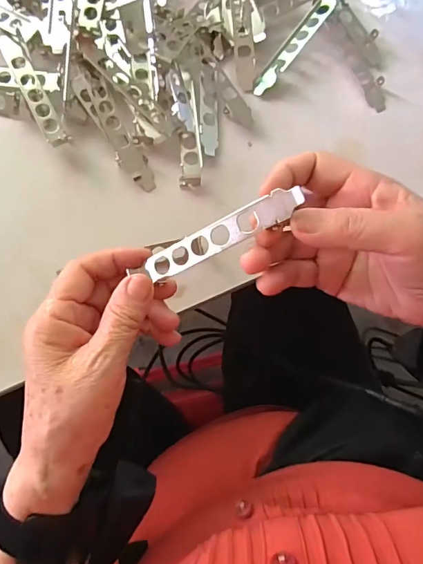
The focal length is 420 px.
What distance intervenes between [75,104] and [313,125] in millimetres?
217

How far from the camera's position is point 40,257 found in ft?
1.13

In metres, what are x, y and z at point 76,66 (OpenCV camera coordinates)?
(-0.119, -0.190, 0.358)

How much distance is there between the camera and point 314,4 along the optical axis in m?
0.39

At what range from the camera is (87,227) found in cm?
35.3

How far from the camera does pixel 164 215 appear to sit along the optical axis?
36.0 centimetres

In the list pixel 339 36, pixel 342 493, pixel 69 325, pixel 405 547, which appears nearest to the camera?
pixel 405 547

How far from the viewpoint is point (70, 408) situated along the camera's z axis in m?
0.23

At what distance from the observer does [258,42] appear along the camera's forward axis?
0.39 m

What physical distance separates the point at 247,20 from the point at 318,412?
14.46 inches

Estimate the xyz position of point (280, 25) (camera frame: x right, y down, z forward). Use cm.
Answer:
(6.4, -24.2, 39.3)

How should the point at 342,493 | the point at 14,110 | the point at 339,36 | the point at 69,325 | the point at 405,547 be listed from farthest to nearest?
the point at 339,36, the point at 14,110, the point at 342,493, the point at 69,325, the point at 405,547

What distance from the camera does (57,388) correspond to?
237mm

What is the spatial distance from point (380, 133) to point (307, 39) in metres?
0.11

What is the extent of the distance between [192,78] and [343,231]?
234 millimetres

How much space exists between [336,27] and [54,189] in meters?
0.30

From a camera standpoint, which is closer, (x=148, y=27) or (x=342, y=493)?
(x=342, y=493)

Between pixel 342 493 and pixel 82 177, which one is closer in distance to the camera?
pixel 342 493

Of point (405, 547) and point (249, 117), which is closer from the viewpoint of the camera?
point (405, 547)

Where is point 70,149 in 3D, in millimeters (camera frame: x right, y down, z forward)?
(-127, -119, 365)

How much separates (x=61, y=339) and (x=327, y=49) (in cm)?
35.7

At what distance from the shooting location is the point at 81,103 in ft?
1.17

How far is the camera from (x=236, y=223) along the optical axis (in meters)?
0.25
